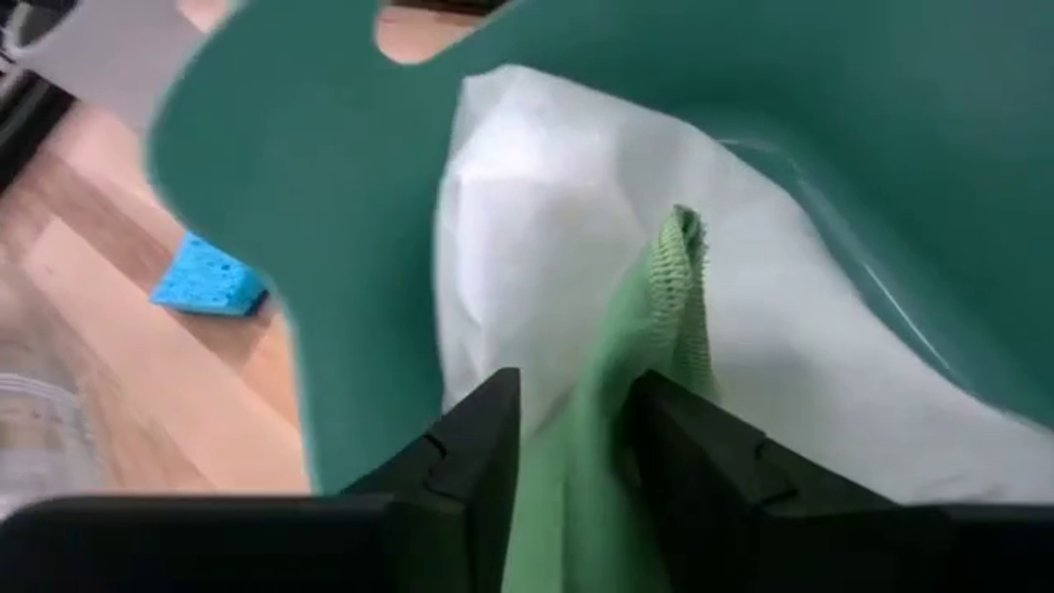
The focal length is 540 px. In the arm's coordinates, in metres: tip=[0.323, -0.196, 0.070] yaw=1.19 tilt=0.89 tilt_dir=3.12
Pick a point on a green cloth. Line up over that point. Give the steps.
Green cloth: pixel (583, 550)
Where the gripper would land: (655, 453)
Error right in the image ≈ -0.001 m
Error up in the image ≈ -0.030 m
Image right, in the arm's axes = (cos(yaw), sin(yaw)) = (cos(1.19), sin(1.19)) = (0.372, 0.928)
Image up, in the arm's axes = (-sin(yaw), cos(yaw)) = (-0.928, 0.372)
Move = error right × image right + error up × image up = -0.001 × (0.372, 0.928) + (-0.030) × (-0.928, 0.372) = (0.027, -0.012) m
Target = tip + move = (0.323, -0.196) + (0.027, -0.012) = (0.350, -0.208) m
Length of the move = √(0.027² + (-0.012)²) = 0.030 m
Lined up already (within 0.02 m)? 0.030 ≥ 0.02, so no
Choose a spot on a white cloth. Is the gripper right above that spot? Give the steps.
White cloth: pixel (577, 165)
Where the gripper would land: (655, 453)
Error right in the image ≈ 0.001 m
Error up in the image ≈ 0.059 m
Image right, in the arm's axes = (cos(yaw), sin(yaw)) = (cos(1.19), sin(1.19)) = (0.372, 0.928)
Image up, in the arm's axes = (-sin(yaw), cos(yaw)) = (-0.928, 0.372)
Move = error right × image right + error up × image up = 0.001 × (0.372, 0.928) + 0.059 × (-0.928, 0.372) = (-0.054, 0.023) m
Target = tip + move = (0.323, -0.196) + (-0.054, 0.023) = (0.269, -0.173) m
Length of the move = √((-0.054)² + 0.023²) = 0.059 m
Lined up (within 0.02 m)? 0.059 ≥ 0.02, so no
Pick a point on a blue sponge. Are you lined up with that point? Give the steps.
Blue sponge: pixel (209, 285)
Where the gripper would land: (655, 453)
Error right in the image ≈ -0.210 m
Error up in the image ≈ 0.092 m
Image right, in the arm's axes = (cos(yaw), sin(yaw)) = (cos(1.19), sin(1.19)) = (0.372, 0.928)
Image up, in the arm's axes = (-sin(yaw), cos(yaw)) = (-0.928, 0.372)
Move = error right × image right + error up × image up = -0.210 × (0.372, 0.928) + 0.092 × (-0.928, 0.372) = (-0.163, -0.161) m
Target = tip + move = (0.323, -0.196) + (-0.163, -0.161) = (0.160, -0.357) m
Length of the move = √((-0.163)² + (-0.161)²) = 0.229 m
Lined up (within 0.02 m)? 0.229 ≥ 0.02, so no
